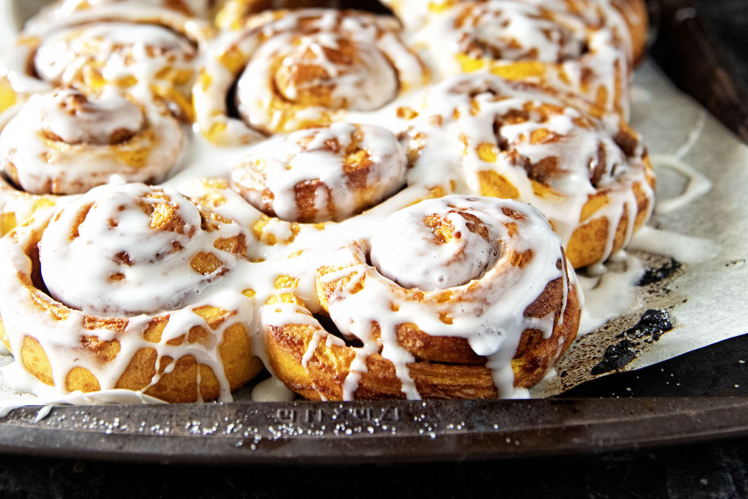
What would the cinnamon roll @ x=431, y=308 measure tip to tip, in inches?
I'd guess 3.7 inches.
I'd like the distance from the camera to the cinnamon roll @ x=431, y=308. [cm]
The camera is 49.1 centimetres from the cinnamon roll @ x=431, y=308.
